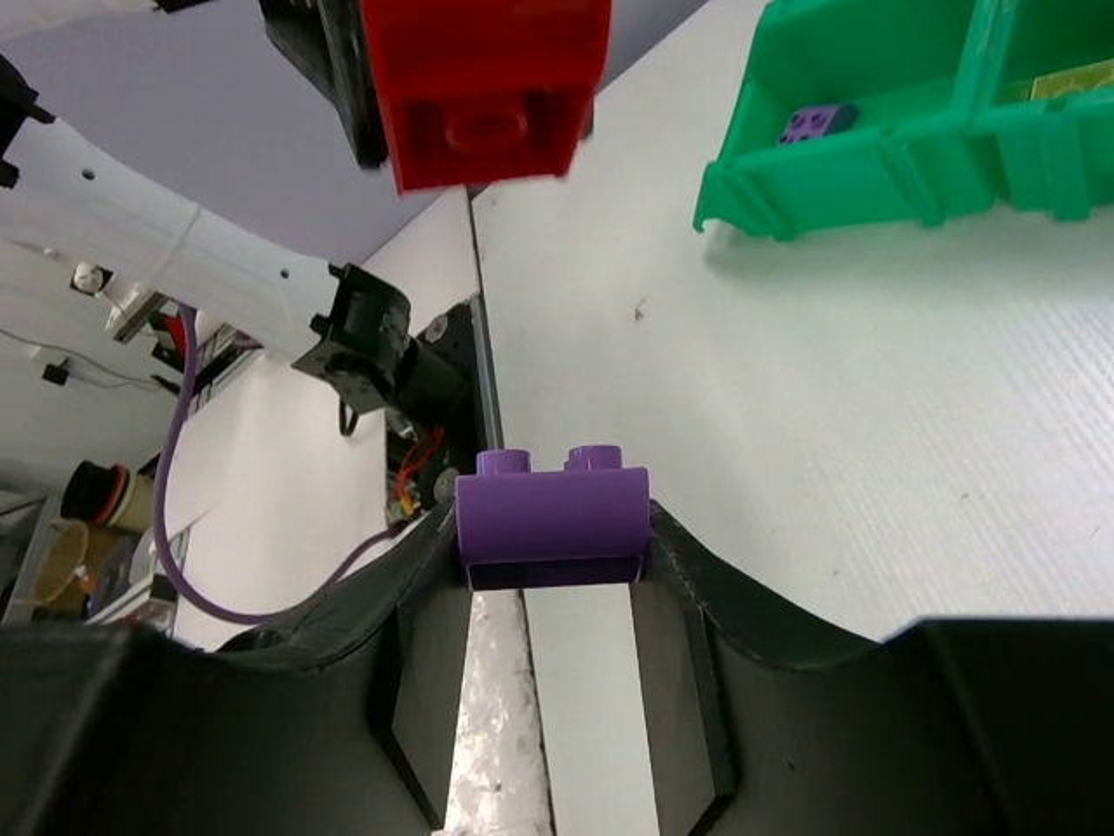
Please tell me how long the purple lego at (570, 526) is.
About 1.3 inches.
